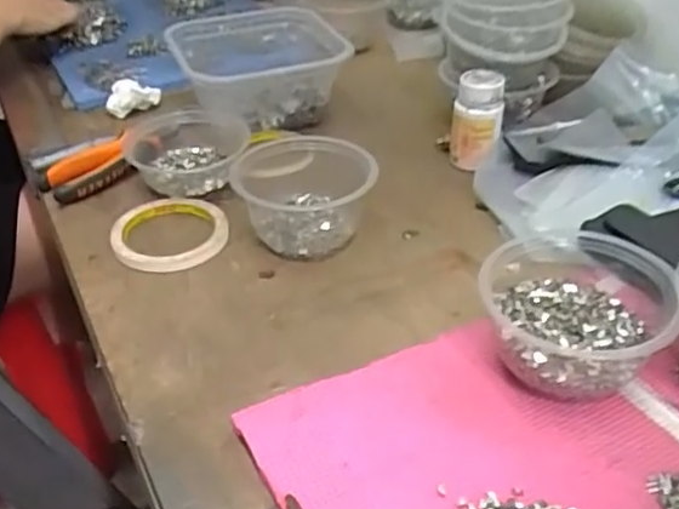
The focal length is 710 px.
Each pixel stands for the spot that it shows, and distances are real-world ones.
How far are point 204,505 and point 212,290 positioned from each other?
0.19m

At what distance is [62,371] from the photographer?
1.20m

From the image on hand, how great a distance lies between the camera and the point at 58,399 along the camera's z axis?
3.873ft

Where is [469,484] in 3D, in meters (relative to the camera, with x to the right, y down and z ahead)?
(0.072, 0.126, 0.390)

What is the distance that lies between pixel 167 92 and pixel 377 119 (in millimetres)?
245

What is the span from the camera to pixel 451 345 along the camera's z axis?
0.48 meters

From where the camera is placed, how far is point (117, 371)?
0.48 metres

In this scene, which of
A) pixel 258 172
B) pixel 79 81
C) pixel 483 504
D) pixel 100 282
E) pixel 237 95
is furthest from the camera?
pixel 79 81

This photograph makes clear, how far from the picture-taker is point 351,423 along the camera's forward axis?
0.42 metres

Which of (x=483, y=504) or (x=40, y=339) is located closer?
(x=483, y=504)

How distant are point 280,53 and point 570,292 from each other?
52.0 cm

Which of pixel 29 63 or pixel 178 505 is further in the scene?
pixel 29 63

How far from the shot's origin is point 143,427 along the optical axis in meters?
0.44

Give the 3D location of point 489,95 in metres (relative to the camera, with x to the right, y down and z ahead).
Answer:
(0.131, -0.140, 0.643)

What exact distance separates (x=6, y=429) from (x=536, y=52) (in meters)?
0.69

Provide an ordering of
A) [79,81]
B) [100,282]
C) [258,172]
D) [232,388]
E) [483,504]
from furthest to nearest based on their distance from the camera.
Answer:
[79,81], [258,172], [100,282], [232,388], [483,504]

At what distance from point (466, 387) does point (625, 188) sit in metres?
0.28

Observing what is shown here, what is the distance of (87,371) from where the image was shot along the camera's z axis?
1.25 metres

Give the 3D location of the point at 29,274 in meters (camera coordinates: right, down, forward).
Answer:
(-0.414, 0.027, 0.930)

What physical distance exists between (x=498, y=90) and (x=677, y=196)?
17.4 centimetres

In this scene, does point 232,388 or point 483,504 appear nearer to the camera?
point 483,504

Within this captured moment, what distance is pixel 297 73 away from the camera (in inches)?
27.38

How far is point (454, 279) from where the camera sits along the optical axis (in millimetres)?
544
